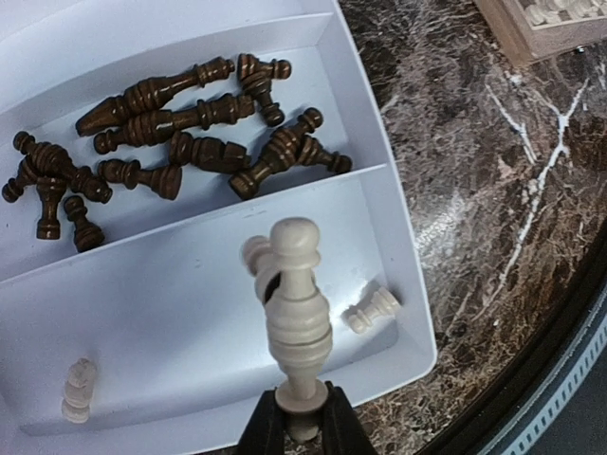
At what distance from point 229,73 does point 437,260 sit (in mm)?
156

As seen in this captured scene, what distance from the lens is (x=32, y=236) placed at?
0.14 meters

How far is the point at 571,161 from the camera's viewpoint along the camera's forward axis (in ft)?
0.68

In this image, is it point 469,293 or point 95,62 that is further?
point 469,293

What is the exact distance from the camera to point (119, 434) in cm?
13.9

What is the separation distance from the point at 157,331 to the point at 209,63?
137mm

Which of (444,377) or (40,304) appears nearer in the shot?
(40,304)

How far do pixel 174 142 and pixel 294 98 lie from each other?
6.6cm

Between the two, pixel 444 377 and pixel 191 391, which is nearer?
pixel 191 391

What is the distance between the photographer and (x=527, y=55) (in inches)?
6.92

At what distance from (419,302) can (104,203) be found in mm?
160

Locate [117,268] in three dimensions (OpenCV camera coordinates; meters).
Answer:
(-0.090, 0.020, 0.147)

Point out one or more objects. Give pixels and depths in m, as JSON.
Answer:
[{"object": "white tray", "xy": [171, 313], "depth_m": 0.153}]

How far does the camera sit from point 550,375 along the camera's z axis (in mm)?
206

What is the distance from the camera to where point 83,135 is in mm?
134

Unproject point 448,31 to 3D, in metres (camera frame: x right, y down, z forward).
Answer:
(0.108, -0.139, 0.183)

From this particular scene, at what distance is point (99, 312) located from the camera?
0.477 feet

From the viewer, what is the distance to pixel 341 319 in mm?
169
